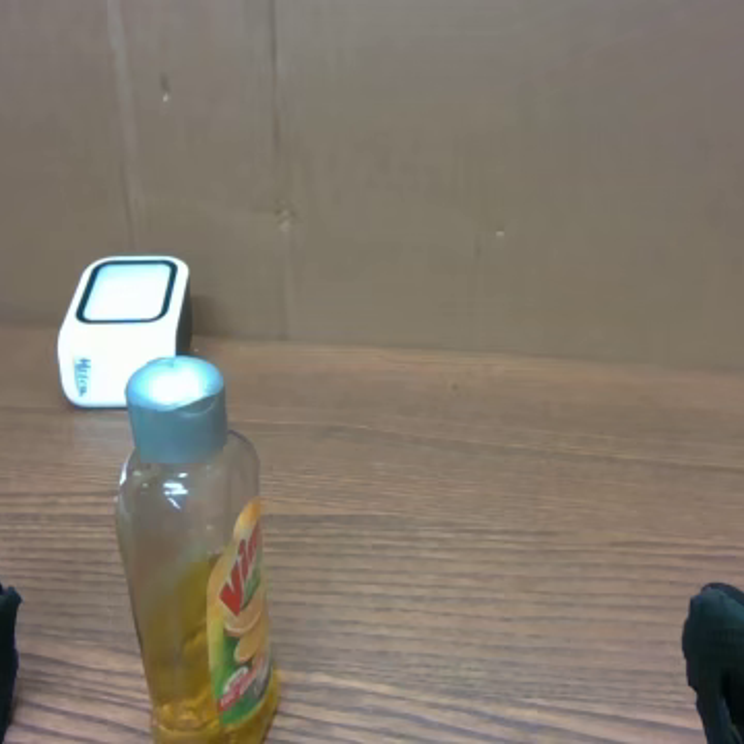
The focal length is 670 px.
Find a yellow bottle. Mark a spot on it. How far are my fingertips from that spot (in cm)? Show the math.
Where the fingertips would meet: pixel (364, 614), depth ~ 9.5 cm
Yellow bottle: pixel (187, 507), depth ~ 21.5 cm
Forward = object depth - fingertip depth = 21.5 - 9.5 = 12.0 cm
Right of the fingertips ~ -5.7 cm
Down from the fingertips ~ 1.0 cm
Total distance = sqrt(forward**2 + right**2 + down**2) = sqrt(12.0**2 + (-5.7)**2 + 1.0**2) = 13.3 cm
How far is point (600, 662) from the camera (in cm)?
30.8
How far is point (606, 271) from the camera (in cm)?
58.2
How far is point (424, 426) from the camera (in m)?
0.502
